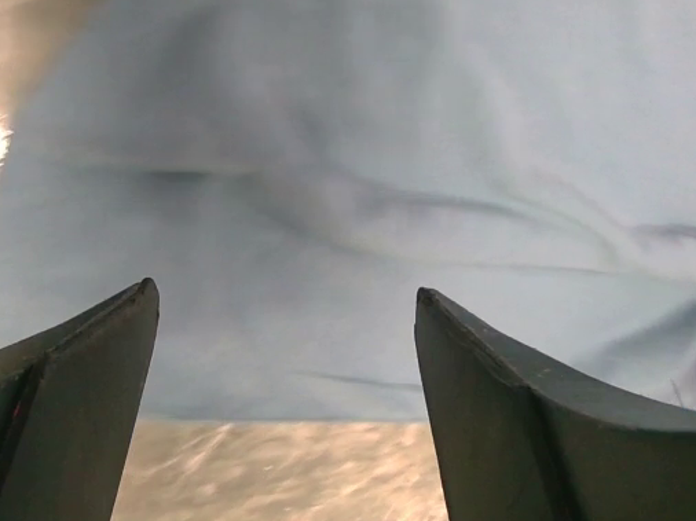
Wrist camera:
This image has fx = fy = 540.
From the fingertips, the distance to the blue cloth at (x=325, y=109) comes to 0.105 m.
